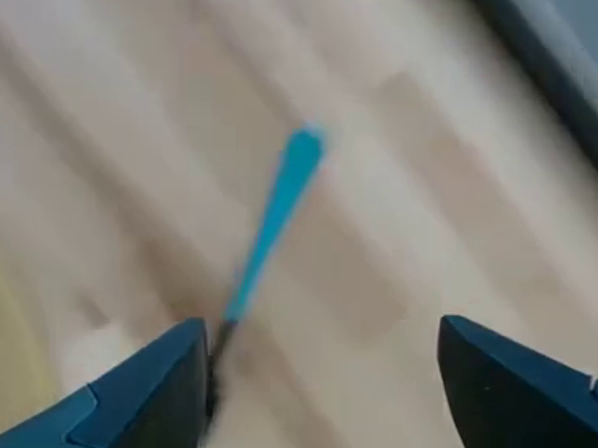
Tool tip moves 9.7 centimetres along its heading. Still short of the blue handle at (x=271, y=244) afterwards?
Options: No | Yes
Yes
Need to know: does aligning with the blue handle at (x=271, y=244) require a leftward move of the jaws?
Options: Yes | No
Yes
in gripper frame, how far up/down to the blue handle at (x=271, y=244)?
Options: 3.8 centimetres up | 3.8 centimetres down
3.8 centimetres down
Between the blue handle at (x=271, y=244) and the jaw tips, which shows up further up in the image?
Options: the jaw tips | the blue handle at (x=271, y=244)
the blue handle at (x=271, y=244)
